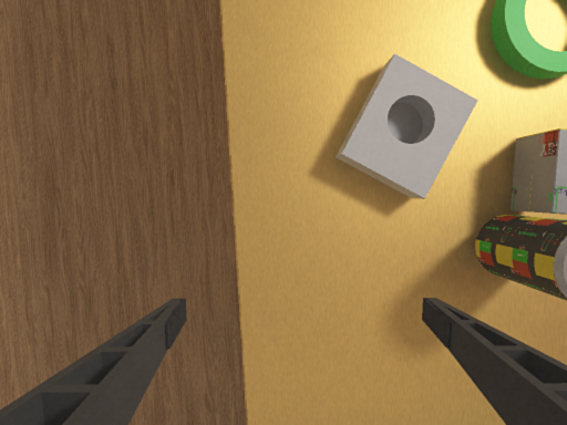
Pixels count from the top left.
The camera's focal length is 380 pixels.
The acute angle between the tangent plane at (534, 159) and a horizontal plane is 90 deg.
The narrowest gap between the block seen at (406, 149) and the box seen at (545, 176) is 6.8 cm.
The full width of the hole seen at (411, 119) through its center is 4.7 cm.
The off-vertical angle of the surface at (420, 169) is 90 deg.
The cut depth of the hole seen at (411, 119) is 3.1 cm.
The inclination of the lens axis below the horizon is 87 deg.
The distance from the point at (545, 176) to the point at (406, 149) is 13.0 cm.
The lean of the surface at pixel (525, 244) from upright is 0 deg.
